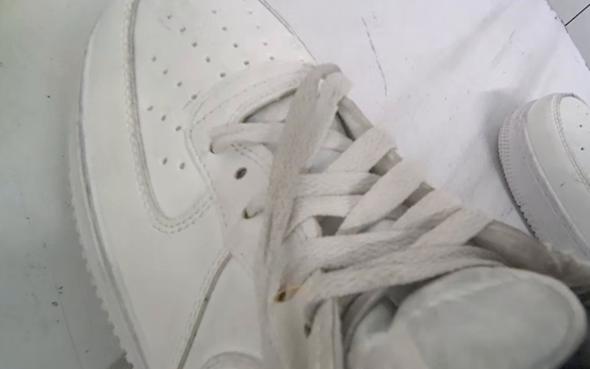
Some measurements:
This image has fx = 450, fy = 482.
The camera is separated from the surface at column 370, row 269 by 0.092 m.
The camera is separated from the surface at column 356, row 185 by 0.116 m.
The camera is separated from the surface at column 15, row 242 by 0.173 m.
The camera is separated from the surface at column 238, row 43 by 0.158 m.
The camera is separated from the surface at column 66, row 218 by 0.184 m.
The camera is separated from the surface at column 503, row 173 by 0.318 m.
